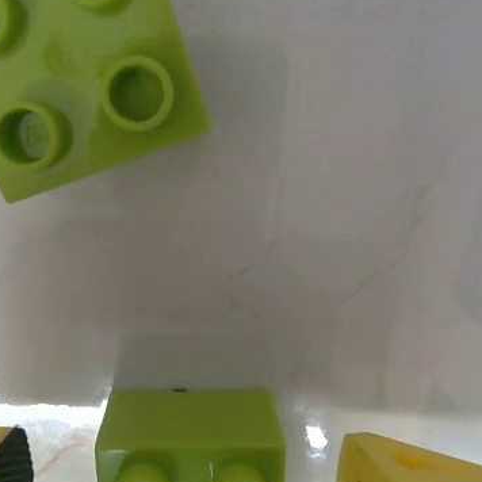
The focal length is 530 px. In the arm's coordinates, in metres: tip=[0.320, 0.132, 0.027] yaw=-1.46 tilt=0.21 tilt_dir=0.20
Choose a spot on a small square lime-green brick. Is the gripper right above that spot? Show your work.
Small square lime-green brick: at (190, 474)
Spot straight below the gripper: (183, 454)
Error right in the image ≈ 0.001 m
Error up in the image ≈ 0.001 m
Image right, in the arm's axes = (cos(yaw), sin(yaw)) = (cos(-1.46), sin(-1.46)) = (0.111, -0.994)
Image up, in the arm's axes = (-sin(yaw), cos(yaw)) = (0.994, 0.111)
Move = error right · image right + error up · image up = 0.001 · (0.111, -0.994) + 0.001 · (0.994, 0.111) = (0.001, -0.001) m
Goal = tip + move = (0.320, 0.132) + (0.001, -0.001) = (0.321, 0.131) m
Length of the move = √(0.001² + (-0.001)²) = 0.001 m
Lined up (within 0.02 m)? 0.001 < 0.02, so yes
